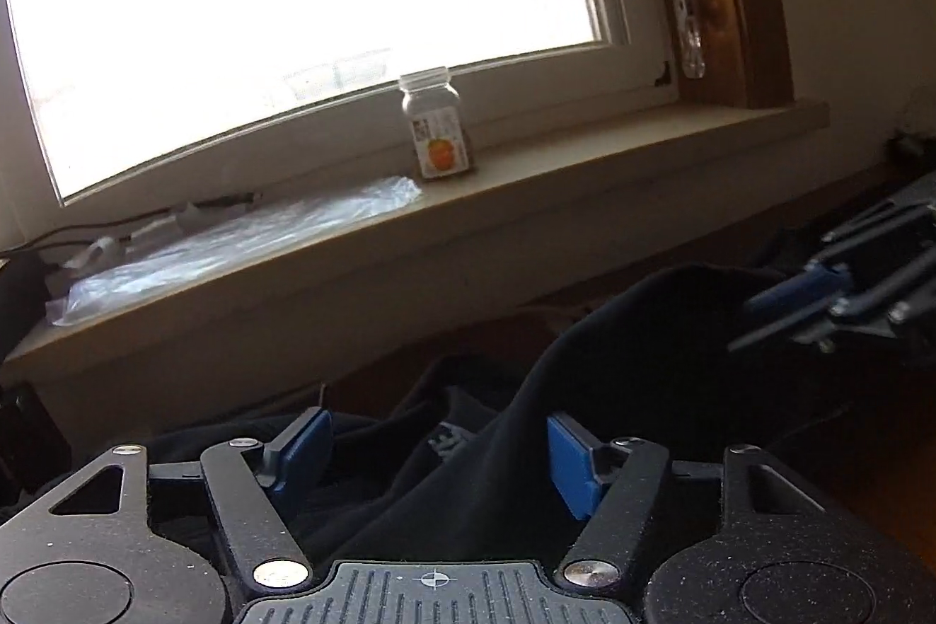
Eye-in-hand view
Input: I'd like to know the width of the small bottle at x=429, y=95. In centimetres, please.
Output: 3.7
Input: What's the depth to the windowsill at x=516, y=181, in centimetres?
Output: 35.1
